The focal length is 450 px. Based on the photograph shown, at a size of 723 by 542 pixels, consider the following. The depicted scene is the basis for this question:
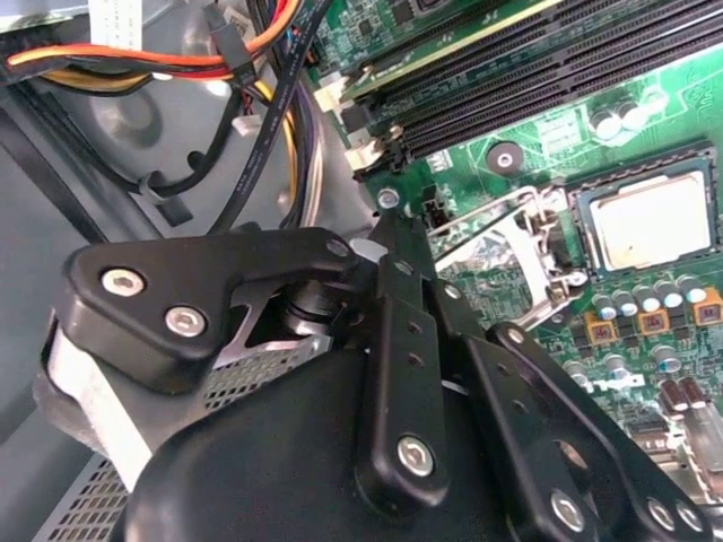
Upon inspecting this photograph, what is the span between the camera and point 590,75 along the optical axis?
5.05 inches

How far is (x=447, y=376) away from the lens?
0.102 meters

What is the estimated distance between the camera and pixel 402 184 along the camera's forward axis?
165 mm

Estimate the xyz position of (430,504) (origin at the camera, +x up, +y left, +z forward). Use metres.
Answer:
(-0.032, -0.010, 0.061)

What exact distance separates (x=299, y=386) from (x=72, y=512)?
10.5 centimetres

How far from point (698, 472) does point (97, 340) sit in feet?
0.762

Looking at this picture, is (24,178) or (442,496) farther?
(24,178)

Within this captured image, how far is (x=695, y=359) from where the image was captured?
0.613ft

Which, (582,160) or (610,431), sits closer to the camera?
(610,431)

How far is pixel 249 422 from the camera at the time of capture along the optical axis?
65 millimetres

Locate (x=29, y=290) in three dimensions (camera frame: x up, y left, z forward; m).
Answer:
(-0.008, 0.119, 0.159)

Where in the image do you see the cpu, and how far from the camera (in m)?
[654, 220], 0.148 m

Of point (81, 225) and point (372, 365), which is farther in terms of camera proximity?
point (81, 225)

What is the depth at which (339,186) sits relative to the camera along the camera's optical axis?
0.594ft

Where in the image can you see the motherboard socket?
(646, 169)

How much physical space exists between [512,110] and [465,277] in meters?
0.070

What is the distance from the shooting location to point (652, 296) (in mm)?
166

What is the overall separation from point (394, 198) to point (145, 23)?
106mm

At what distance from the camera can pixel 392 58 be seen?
0.417 ft
